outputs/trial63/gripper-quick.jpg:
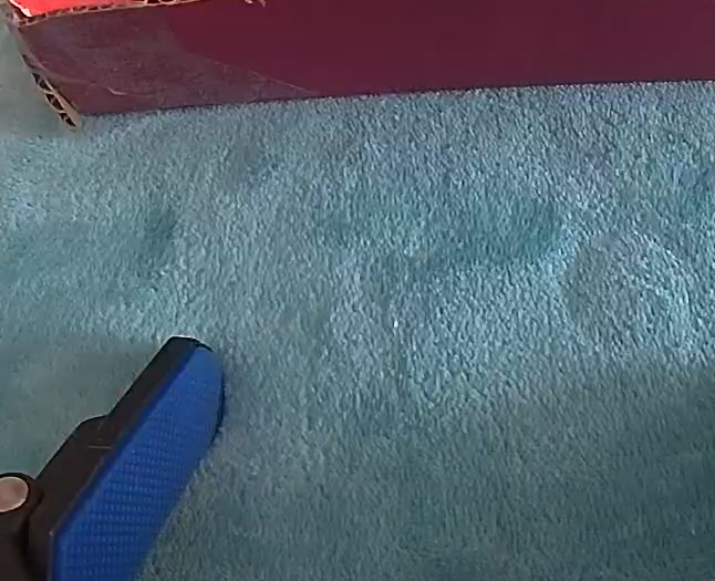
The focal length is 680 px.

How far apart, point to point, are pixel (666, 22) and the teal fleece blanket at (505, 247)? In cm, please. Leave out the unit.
5.0
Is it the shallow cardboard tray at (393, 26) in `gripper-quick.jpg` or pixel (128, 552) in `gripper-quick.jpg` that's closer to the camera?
pixel (128, 552) in `gripper-quick.jpg`
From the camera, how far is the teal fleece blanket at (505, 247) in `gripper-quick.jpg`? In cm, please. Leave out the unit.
12.1
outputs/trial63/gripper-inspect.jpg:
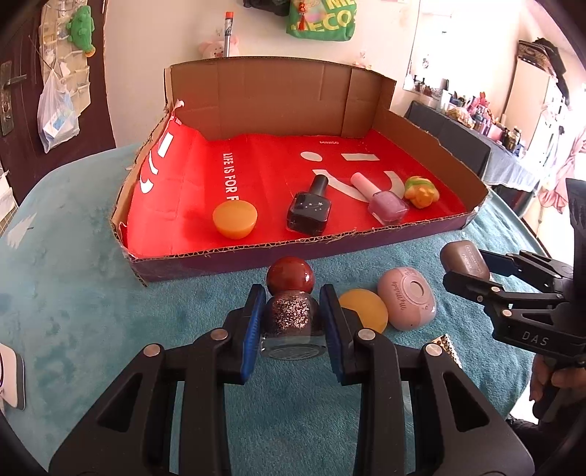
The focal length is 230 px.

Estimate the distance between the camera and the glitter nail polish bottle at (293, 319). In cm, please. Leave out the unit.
9.4
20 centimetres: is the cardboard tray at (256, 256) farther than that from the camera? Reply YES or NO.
NO
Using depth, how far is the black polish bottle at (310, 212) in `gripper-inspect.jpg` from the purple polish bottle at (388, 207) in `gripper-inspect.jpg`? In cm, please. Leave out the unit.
8.6
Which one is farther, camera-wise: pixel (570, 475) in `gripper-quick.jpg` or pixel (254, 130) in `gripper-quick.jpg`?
pixel (254, 130) in `gripper-quick.jpg`
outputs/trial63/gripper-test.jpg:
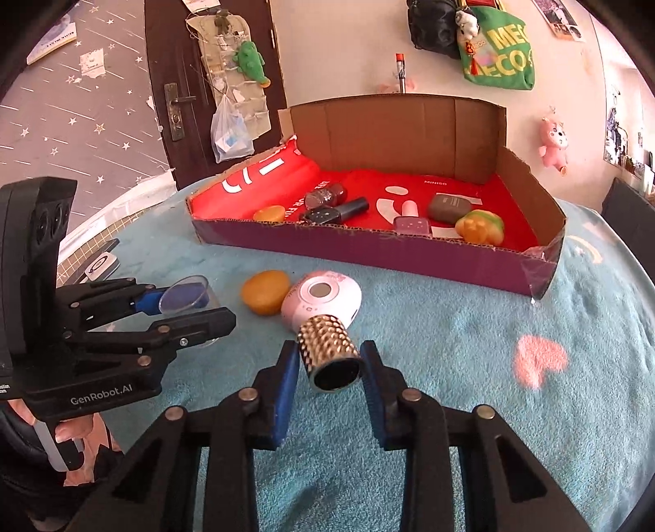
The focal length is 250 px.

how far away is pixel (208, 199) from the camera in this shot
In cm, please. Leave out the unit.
26.9
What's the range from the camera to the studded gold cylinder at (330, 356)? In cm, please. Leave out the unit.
10.1
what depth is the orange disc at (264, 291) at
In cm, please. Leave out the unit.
17.2
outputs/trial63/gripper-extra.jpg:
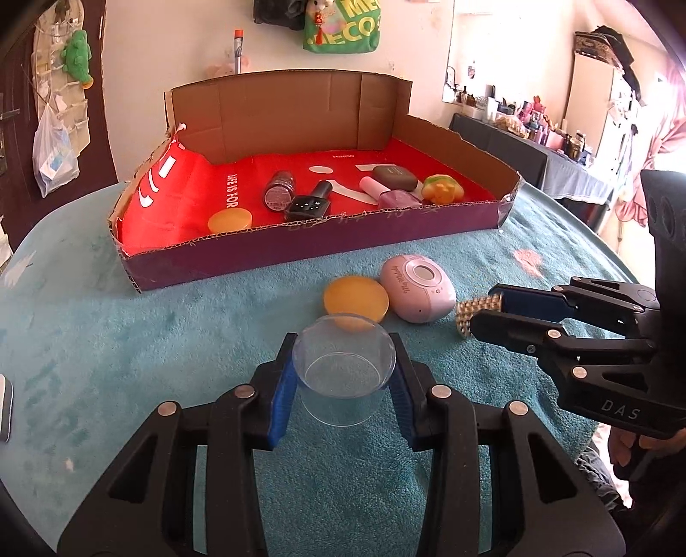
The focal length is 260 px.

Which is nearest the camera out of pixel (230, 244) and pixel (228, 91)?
pixel (230, 244)
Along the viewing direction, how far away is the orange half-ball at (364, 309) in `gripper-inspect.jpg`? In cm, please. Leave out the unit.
13.6
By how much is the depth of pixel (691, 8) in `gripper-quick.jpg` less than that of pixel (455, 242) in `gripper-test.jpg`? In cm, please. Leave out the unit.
4.4
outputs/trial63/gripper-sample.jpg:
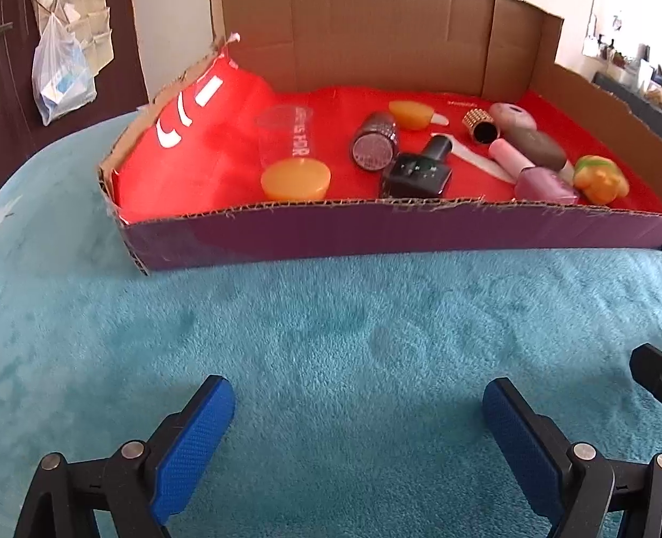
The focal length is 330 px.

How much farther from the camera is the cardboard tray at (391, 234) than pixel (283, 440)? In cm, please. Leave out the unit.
3.9
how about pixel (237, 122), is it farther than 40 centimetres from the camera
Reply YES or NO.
NO
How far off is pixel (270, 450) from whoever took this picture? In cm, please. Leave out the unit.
9.8
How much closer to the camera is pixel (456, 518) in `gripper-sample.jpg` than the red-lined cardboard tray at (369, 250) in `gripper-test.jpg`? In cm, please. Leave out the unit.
10.7
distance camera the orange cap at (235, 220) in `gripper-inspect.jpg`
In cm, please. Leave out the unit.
17.8
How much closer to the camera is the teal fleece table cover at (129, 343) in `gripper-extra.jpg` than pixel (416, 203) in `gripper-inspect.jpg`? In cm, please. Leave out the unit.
11.5
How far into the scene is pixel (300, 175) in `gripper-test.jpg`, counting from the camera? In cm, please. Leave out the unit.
38.1
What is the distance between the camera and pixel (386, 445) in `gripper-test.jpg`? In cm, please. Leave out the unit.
6.3
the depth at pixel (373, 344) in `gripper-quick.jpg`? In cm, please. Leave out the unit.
11.6
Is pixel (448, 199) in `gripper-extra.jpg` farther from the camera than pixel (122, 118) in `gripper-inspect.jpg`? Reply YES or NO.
NO
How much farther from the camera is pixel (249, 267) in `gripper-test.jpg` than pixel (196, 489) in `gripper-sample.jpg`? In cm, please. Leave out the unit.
14.0
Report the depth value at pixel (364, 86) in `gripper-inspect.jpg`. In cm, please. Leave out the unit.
31.4
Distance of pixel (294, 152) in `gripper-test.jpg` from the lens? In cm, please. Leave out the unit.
40.5
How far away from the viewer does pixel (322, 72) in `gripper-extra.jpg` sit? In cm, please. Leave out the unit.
30.2
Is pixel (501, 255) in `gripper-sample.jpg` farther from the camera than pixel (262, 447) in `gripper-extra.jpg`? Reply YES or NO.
YES
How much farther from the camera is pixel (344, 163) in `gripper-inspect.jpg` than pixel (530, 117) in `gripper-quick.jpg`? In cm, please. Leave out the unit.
18.1
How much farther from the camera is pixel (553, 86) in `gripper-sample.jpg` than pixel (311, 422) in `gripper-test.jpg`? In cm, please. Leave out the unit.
14.9
